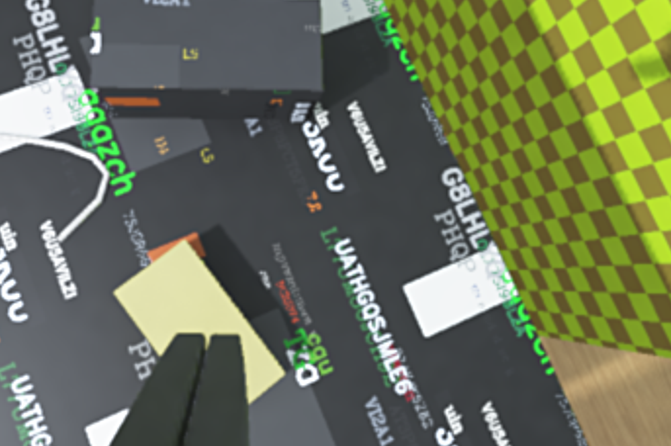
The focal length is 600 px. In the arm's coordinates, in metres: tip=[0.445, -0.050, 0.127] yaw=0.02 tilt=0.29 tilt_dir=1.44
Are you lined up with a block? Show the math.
Block: at (194, 308)
Spot straight below the gripper: (223, 311)
Error right in the image ≈ -0.015 m
Error up in the image ≈ 0.001 m
Image right, in the arm's axes = (cos(yaw), sin(yaw)) = (cos(0.02), sin(0.02)) = (1.000, 0.020)
Image up, in the arm's axes = (-sin(yaw), cos(yaw)) = (-0.020, 1.000)
Move = error right · image right + error up · image up = -0.015 · (1.000, 0.020) + 0.001 · (-0.020, 1.000) = (-0.015, 0.001) m
Target = tip + move = (0.445, -0.050) + (-0.015, 0.001) = (0.430, -0.049) m
Distance to move = √((-0.015)² + 0.001²) = 0.015 m
Lined up (within 0.02 m)? 0.015 < 0.02, so yes
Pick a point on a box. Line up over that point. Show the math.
Box: at (206, 55)
Spot straight below the gripper: (223, 311)
Error right in the image ≈ -0.013 m
Error up in the image ≈ 0.124 m
Image right, in the arm's axes = (cos(yaw), sin(yaw)) = (cos(0.02), sin(0.02)) = (1.000, 0.020)
Image up, in the arm's axes = (-sin(yaw), cos(yaw)) = (-0.020, 1.000)
Move = error right · image right + error up · image up = -0.013 · (1.000, 0.020) + 0.124 · (-0.020, 1.000) = (-0.015, 0.124) m
Target = tip + move = (0.445, -0.050) + (-0.015, 0.124) = (0.430, 0.074) m
Distance to move = √((-0.015)² + 0.124²) = 0.125 m
Already lined up (within 0.02 m)? 0.125 ≥ 0.02, so no
